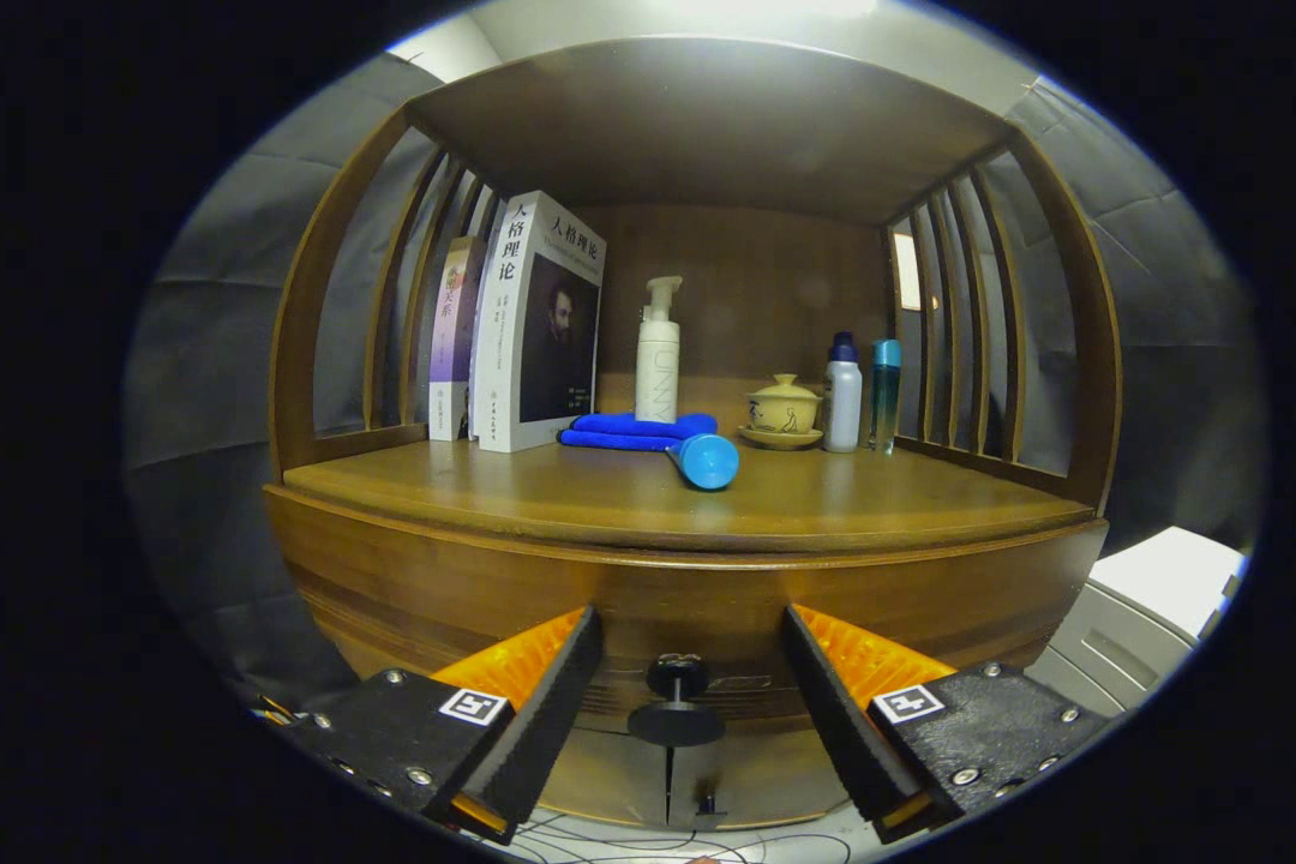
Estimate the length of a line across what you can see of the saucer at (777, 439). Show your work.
True span: about 7.3 cm
Opposite edges: (744, 437), (818, 440)
Span in the image = sqrt((818 - 744)^2 + (440 - 437)^2) = 74 px
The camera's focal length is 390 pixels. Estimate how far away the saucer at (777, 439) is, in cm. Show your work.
Distance from the camera = focal length * true span / span in the image = 390 * 7.3 / 74 = 38.5 cm
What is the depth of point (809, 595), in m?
0.14
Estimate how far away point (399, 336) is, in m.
0.26
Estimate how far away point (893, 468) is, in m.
0.29
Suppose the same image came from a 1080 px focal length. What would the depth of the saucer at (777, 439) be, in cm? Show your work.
Distance from the camera = focal length * true span / span in the image = 1080 * 7.3 / 74 = 106.5 cm
